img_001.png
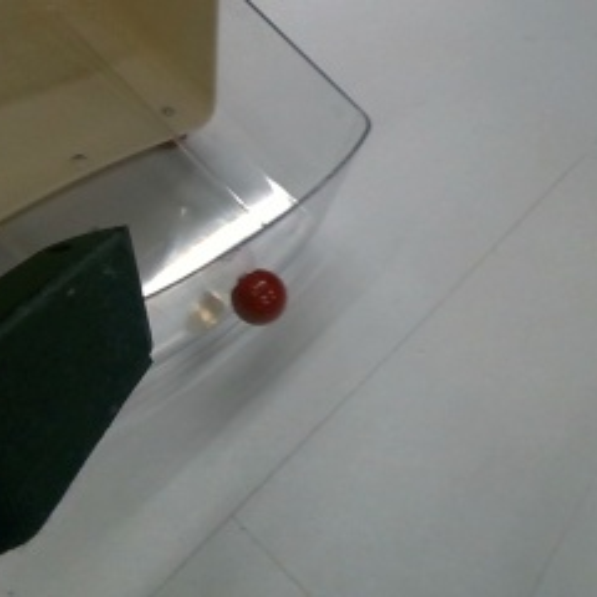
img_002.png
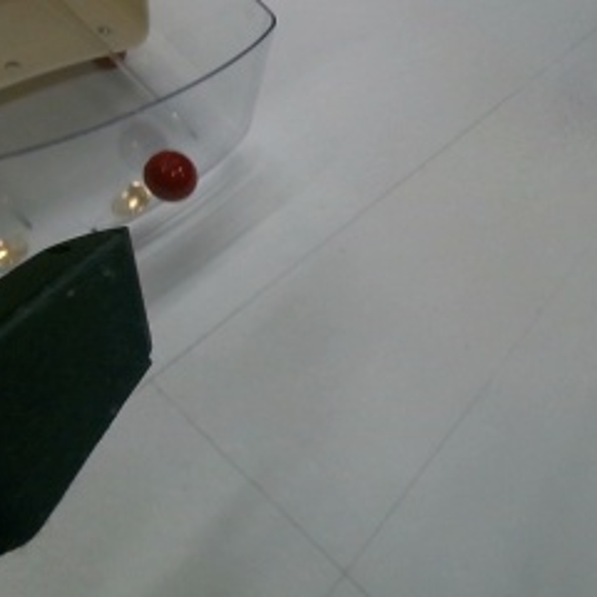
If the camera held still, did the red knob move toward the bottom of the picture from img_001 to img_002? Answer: no
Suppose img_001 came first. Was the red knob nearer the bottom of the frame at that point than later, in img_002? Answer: yes
